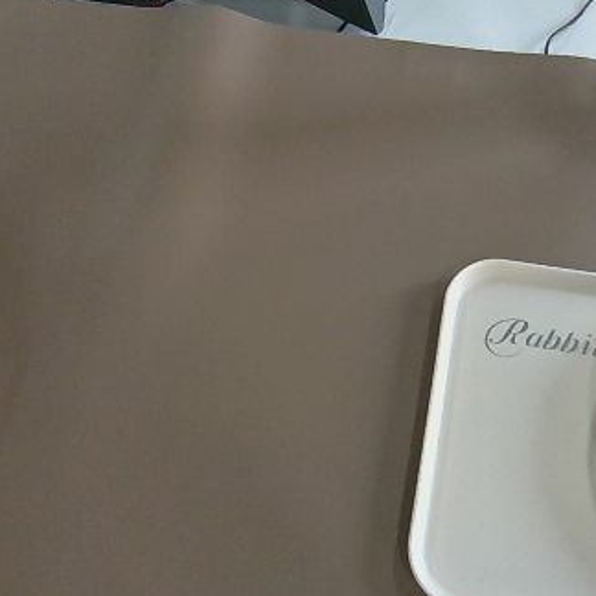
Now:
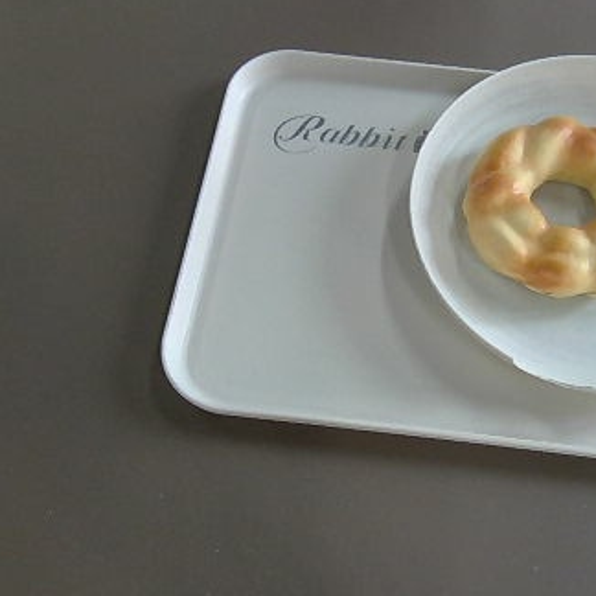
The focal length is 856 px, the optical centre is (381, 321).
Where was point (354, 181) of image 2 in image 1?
[558, 385]
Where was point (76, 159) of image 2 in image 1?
[315, 354]
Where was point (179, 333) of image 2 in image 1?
[420, 530]
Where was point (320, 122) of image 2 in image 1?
[525, 326]
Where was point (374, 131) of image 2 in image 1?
[573, 336]
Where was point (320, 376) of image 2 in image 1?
[542, 576]
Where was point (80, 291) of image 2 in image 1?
[329, 485]
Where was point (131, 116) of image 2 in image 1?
[359, 314]
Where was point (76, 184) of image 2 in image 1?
[317, 380]
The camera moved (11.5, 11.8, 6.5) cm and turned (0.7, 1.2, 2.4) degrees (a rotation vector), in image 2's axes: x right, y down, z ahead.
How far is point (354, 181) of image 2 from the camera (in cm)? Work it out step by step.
Match in image 1: (558, 385)
Lens distortion: small
Without the rotation = (558, 385) rotated by (-0.7, -1.2, -2.4) degrees = (542, 388)
Disparity in y = 388 − 181 = 207 px
Pixels from centre = 388 − 321 = 67 px
Depth = (focal length × move down − pixels from centre × move ahead) ÷ disparity = (856 × 11.8 − 67 × 6.5) ÷ 207 = (10100.8 − 435.5) ÷ 207 = 9665.3 ÷ 207 = 46.7 cm
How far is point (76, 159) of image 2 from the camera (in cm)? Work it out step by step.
Match in image 1: (315, 354)
Lens distortion: small
Without the rotation = (315, 354) rotated by (-0.7, -1.2, -2.4) degrees = (299, 368)
Disparity in x = 299 − 76 = 223 px
Pixels from centre = 299 − 381 = -82 px
Depth = (focal length × move right − pixels from centre × move ahead) ÷ disparity = (856 × 11.5 − (-82) × 6.5) ÷ 223 = (9844 − (-533)) ÷ 223 = 10377 ÷ 223 = 46.5 cm
